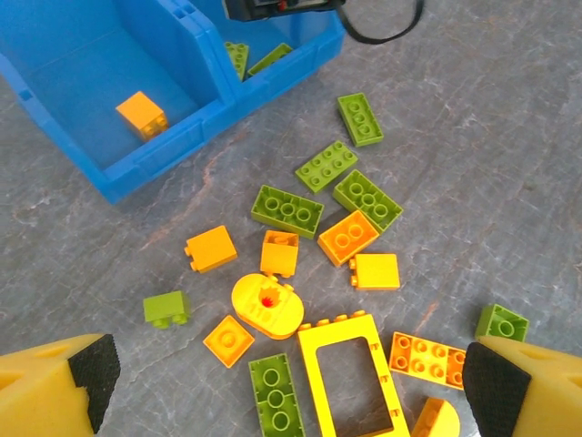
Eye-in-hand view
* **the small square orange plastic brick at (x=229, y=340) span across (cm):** 3
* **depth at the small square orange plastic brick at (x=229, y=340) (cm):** 31
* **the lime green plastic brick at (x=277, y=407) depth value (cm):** 28
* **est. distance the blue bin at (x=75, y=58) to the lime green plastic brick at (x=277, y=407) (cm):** 45
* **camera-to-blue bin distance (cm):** 43
